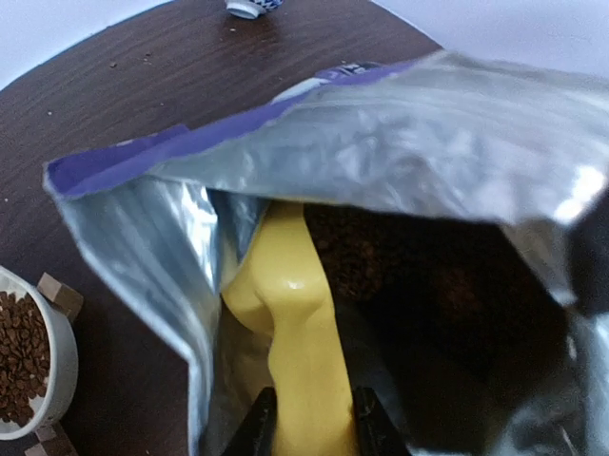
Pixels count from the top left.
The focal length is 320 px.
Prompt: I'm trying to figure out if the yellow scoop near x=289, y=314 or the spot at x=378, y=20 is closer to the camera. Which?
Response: It's the yellow scoop near x=289, y=314.

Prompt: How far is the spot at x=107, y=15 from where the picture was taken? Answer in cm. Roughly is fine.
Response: I'd say 37cm.

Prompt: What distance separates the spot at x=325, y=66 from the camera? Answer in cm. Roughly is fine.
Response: Approximately 40cm.

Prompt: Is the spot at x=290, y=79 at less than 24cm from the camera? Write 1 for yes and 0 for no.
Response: 0

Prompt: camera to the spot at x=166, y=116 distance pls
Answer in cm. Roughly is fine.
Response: That's 31cm.

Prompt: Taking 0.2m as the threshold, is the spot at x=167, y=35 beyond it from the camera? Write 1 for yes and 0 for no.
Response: 1

